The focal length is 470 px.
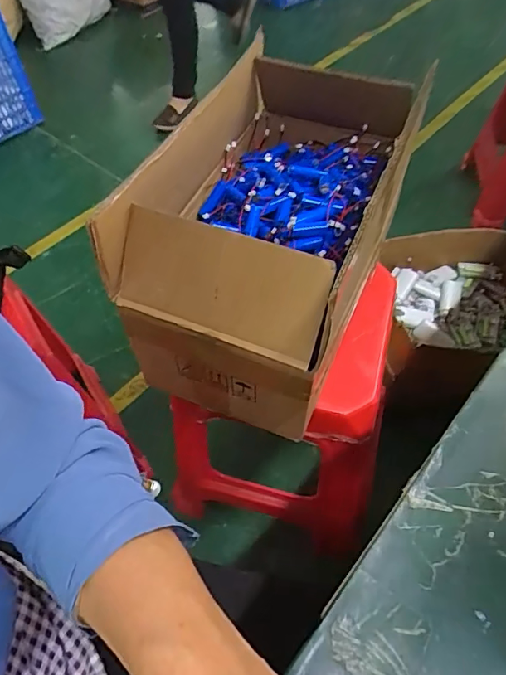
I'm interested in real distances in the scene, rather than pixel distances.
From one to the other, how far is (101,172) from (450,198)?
1162 mm

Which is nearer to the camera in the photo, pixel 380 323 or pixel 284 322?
pixel 284 322

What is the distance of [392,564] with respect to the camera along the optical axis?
239 millimetres

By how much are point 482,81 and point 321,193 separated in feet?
4.16

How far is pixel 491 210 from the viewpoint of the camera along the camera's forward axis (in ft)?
3.88

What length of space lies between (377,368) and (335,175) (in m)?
0.24

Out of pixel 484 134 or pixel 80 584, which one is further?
pixel 484 134

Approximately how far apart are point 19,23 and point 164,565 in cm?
280.1

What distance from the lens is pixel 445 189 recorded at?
133.1cm

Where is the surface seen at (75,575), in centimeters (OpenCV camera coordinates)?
(-7.9, 10.7, 21.2)

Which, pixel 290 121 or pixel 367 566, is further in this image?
pixel 290 121

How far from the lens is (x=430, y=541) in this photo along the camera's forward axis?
24.5 centimetres

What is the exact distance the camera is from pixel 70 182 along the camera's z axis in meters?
1.78

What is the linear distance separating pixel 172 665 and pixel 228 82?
1.791 ft

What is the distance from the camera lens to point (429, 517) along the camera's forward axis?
25.2 cm

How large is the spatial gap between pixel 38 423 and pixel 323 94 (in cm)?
52.9

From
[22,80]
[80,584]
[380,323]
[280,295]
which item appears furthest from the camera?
[22,80]

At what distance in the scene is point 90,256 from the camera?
1.36 meters

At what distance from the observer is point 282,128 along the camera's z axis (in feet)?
2.18

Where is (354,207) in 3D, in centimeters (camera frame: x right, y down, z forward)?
(11.3, -14.5, 52.8)

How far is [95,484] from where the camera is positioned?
0.24 metres

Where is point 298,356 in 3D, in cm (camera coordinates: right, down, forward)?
(4.1, 1.8, 43.2)

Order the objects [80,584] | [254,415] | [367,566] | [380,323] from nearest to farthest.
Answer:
1. [80,584]
2. [367,566]
3. [254,415]
4. [380,323]
